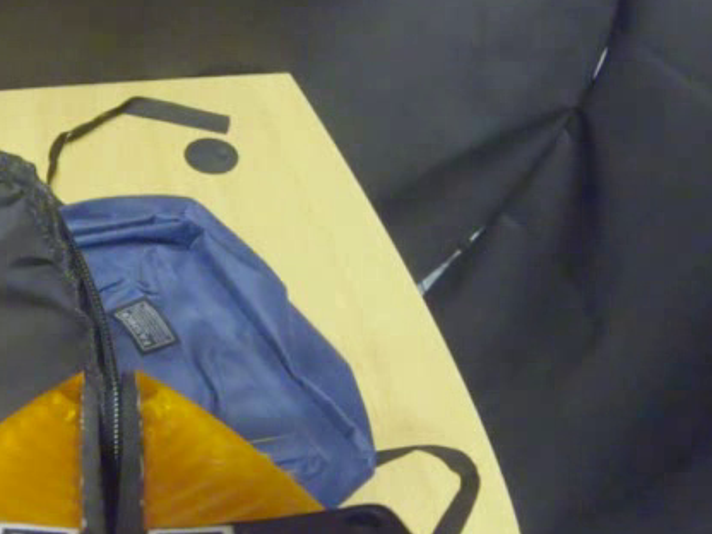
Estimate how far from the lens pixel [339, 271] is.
515 mm
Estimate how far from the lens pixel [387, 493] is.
397 mm
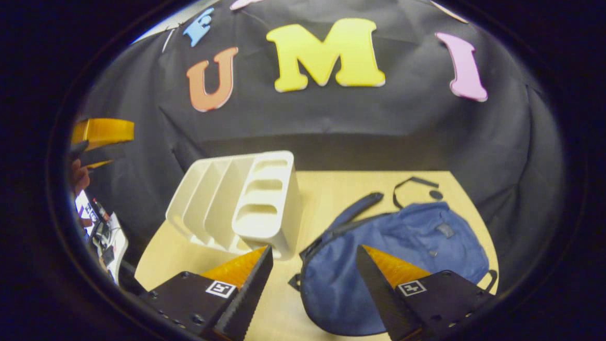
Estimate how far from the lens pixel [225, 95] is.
594 mm
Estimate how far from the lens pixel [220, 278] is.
76 mm
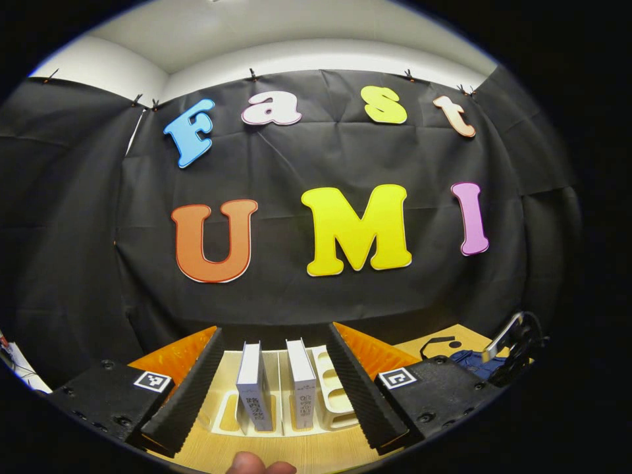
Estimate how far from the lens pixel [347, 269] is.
285 mm
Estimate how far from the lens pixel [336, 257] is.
284 mm
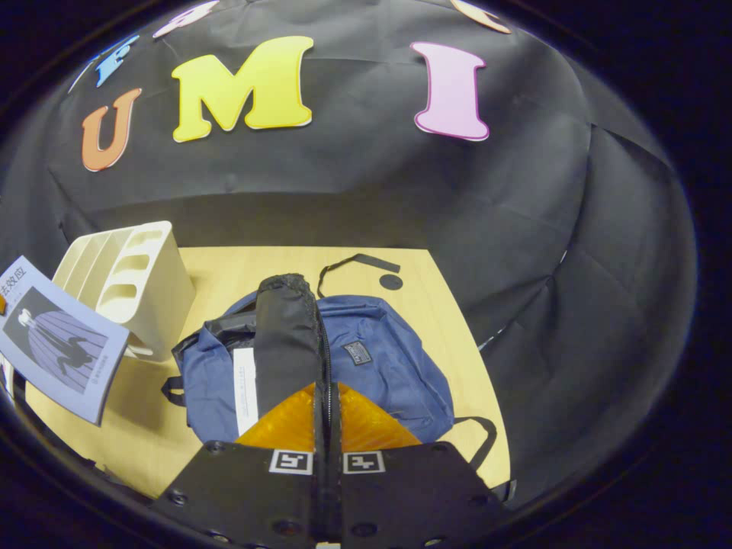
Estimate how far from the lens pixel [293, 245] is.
673 mm
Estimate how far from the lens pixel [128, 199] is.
465 mm
